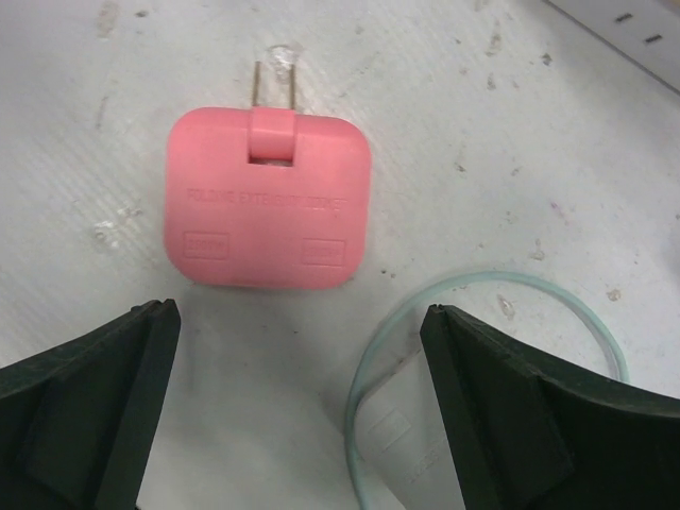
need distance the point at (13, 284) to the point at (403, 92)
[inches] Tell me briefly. The point at (13, 284) and the point at (403, 92) are 6.0 inches apart.
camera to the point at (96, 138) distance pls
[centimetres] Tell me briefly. The point at (96, 138) sits 14.9 centimetres from the camera.
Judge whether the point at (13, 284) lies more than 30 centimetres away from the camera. no
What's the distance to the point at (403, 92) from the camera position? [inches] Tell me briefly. The z-distance from the camera to the point at (403, 92) is 6.5 inches.
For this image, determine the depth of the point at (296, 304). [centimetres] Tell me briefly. Looking through the camera, the point at (296, 304) is about 16.8 centimetres away.
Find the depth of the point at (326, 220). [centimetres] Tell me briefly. Looking through the camera, the point at (326, 220) is about 15.0 centimetres away.
